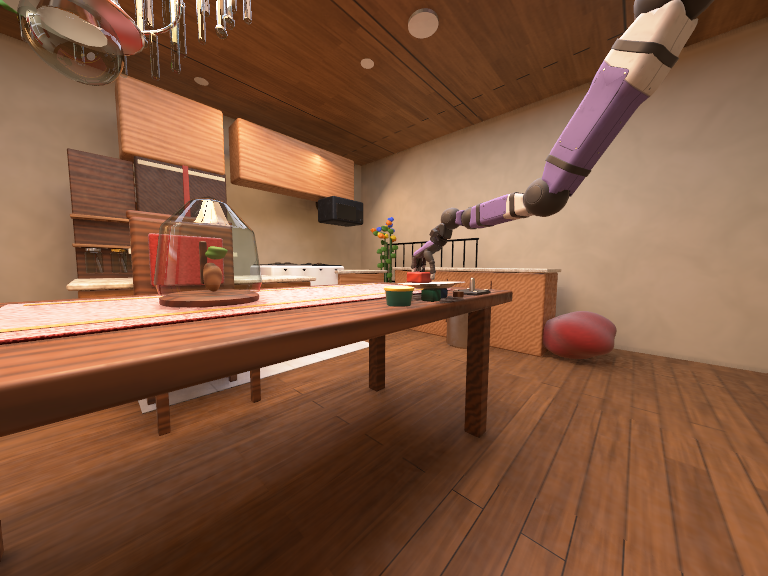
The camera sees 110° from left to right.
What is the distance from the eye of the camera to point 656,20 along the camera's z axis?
1.508ft

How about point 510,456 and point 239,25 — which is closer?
point 510,456

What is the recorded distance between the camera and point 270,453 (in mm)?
1302

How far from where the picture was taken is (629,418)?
162.8cm

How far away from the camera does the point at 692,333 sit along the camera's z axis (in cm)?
263.0

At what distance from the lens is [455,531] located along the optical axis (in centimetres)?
92.5

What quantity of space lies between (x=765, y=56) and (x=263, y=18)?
13.932 ft

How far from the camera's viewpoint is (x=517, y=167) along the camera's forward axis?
3.620 meters

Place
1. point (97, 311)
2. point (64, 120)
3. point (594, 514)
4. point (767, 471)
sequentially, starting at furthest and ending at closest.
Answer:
point (64, 120) → point (767, 471) → point (594, 514) → point (97, 311)

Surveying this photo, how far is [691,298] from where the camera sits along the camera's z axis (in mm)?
2622

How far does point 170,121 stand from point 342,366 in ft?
9.692

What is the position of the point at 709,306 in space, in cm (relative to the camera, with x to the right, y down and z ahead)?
(307.3, 17.5, 254.8)

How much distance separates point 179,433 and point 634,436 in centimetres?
244.9

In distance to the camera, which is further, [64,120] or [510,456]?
[64,120]

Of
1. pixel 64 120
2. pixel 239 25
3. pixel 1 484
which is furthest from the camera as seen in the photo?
pixel 64 120

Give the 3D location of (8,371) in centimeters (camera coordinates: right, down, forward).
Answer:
(-43.7, 9.7, 31.4)

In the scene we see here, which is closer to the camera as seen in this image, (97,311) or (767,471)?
(97,311)

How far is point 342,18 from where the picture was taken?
229.4 cm

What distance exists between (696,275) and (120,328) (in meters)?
4.076

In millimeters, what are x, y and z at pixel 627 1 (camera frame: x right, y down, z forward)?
(1921, -2260, 2129)

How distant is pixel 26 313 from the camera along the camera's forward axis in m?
0.629

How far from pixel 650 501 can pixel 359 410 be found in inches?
53.37

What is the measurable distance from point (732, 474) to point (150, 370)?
2152mm
